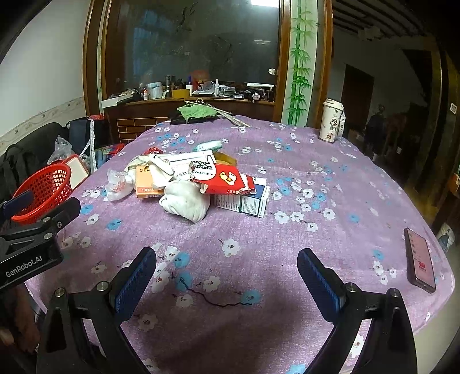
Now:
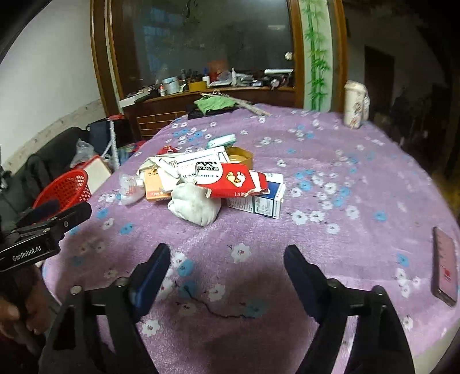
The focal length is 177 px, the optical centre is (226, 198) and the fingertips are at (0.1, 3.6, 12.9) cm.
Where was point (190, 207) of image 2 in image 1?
[184, 202]
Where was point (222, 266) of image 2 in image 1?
[215, 259]
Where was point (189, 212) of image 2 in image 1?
[182, 207]
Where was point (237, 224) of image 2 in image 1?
[226, 221]
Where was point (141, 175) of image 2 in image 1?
[130, 172]
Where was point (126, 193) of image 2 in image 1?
[114, 189]
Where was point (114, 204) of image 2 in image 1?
[99, 200]
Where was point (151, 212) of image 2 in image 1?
[139, 209]
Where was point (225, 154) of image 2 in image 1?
[213, 158]
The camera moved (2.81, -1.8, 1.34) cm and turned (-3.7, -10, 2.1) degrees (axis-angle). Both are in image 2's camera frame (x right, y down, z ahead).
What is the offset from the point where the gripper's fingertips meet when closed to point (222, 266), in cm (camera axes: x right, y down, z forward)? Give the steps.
In image 1: (215, 259)
Lens distortion: small
With the camera's turn undone = (215, 259) rotated by (3.7, 10, -2.1) degrees = (248, 247)
Parallax in x = 248 - 222 = 26 px
Pixels from centre = 248 - 226 = 22 px
Depth = (focal length * move right - pixels from centre * move ahead) / parallax = (177 * 2.81 - 22 * 1.34) / 26 = (497.37 - 29.48) / 26 = 467.89 / 26 = 18.0 cm
Right of the camera: about -0.4 cm
Down from the camera: about 7.3 cm
Offset = (right, down, depth) - fingertips = (-0.4, 7.3, 18.0) - (0.1, 3.6, 12.9) = (-0.5, 3.7, 5.1) cm
Would closing now pinch that exact spot? no
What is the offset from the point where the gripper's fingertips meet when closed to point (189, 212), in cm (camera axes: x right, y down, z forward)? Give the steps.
In image 1: (182, 207)
Lens distortion: small
With the camera's turn undone = (182, 207) rotated by (3.7, 10, -2.1) degrees = (214, 196)
Parallax in x = 214 - 189 = 25 px
Pixels from centre = 214 - 226 = -12 px
Depth = (focal length * move right - pixels from centre * move ahead) / parallax = (177 * 2.81 - (-12) * 1.34) / 25 = (497.37 - (-16.08)) / 25 = 513.45 / 25 = 20.5 cm
Right of the camera = (x - centre x) * depth / focal length = (189 - 226) * 20.5 / 177 = -4.3 cm
Down from the camera = (y - centre y) * depth / focal length = (212 - 198) * 20.5 / 177 = 1.6 cm
Offset = (right, down, depth) - fingertips = (-4.3, 1.6, 20.5) - (0.1, 3.6, 12.9) = (-4.4, -2.0, 7.6) cm
Would closing now pinch that exact spot? no
